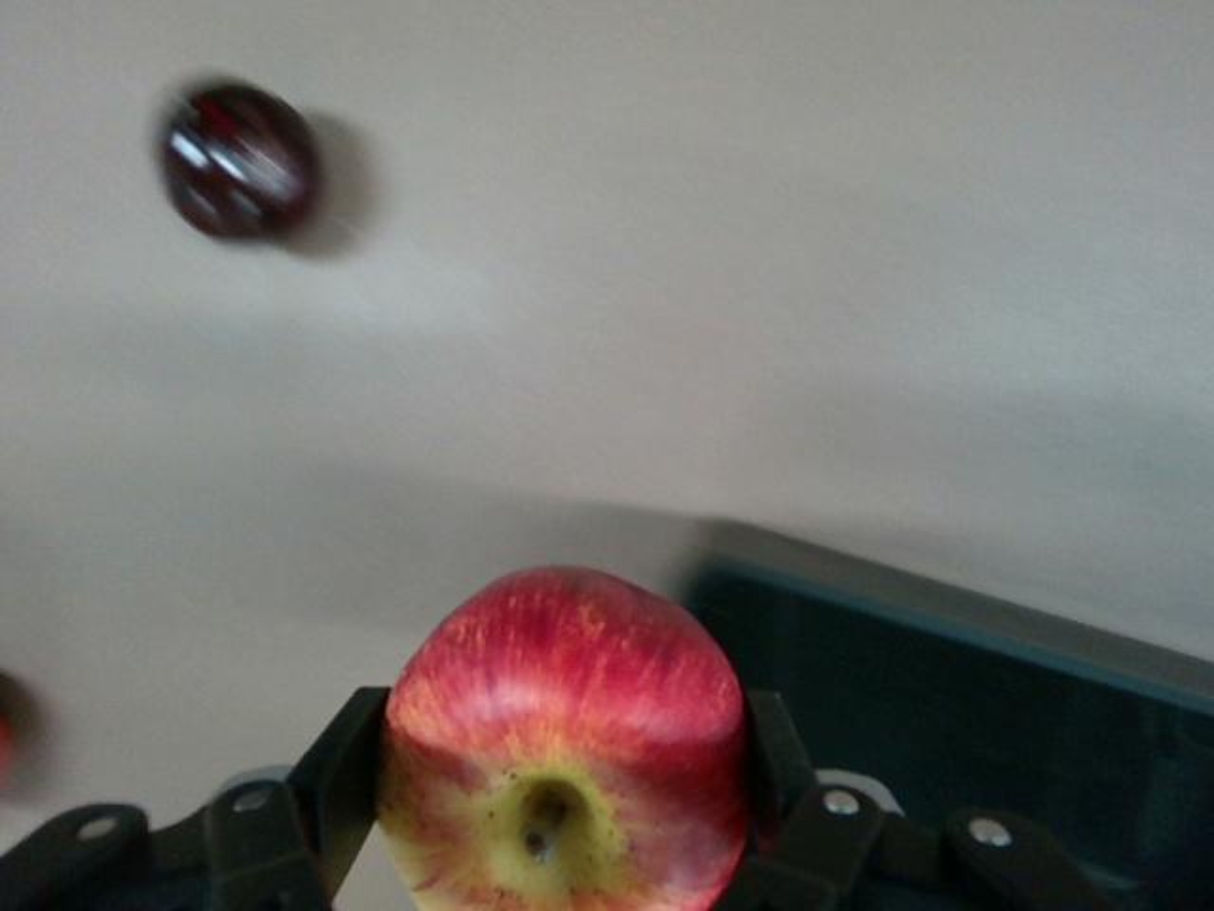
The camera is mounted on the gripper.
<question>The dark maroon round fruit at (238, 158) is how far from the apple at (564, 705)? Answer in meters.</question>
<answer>about 0.247 m</answer>
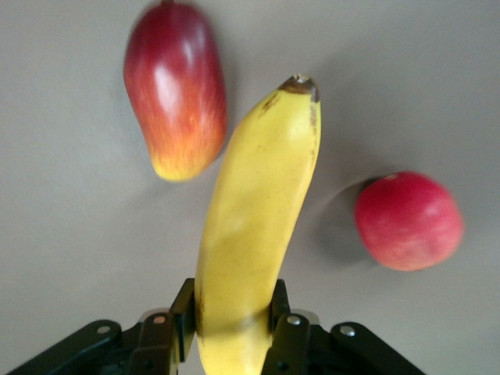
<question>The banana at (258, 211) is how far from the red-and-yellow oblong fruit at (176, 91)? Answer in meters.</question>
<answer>about 0.114 m</answer>
